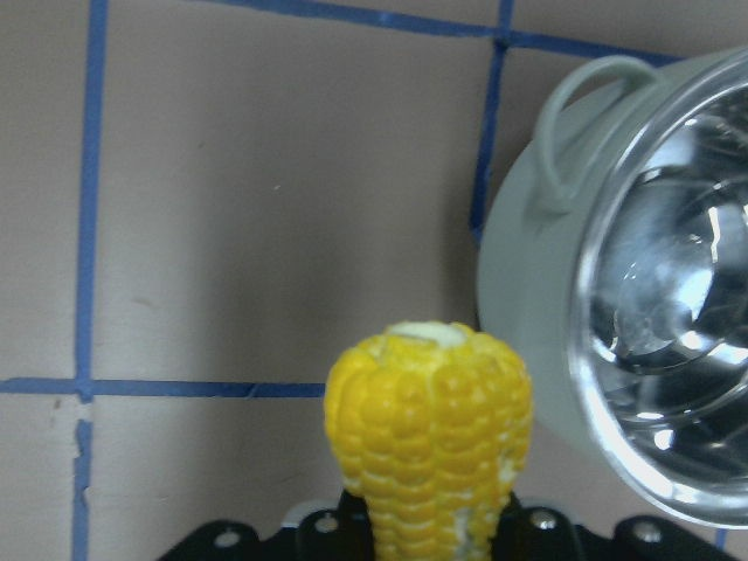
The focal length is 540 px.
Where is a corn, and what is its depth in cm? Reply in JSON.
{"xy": [429, 400], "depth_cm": 10.9}
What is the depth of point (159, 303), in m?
0.337
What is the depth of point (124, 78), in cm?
31.6
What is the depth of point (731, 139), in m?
0.319
